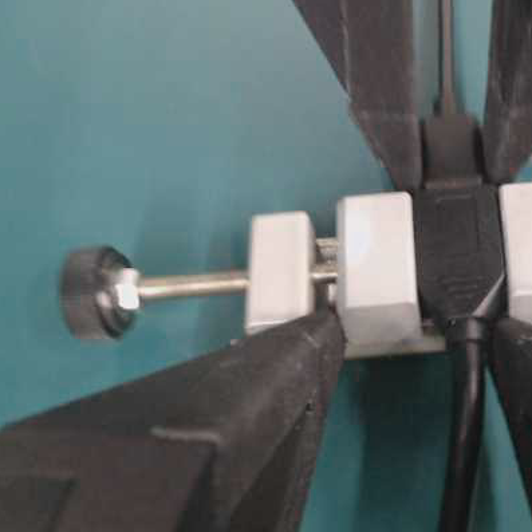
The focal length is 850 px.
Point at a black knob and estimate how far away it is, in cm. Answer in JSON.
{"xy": [94, 315], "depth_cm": 16.9}
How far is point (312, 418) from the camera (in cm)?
14.9
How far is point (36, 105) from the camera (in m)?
0.211
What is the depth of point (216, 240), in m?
0.195
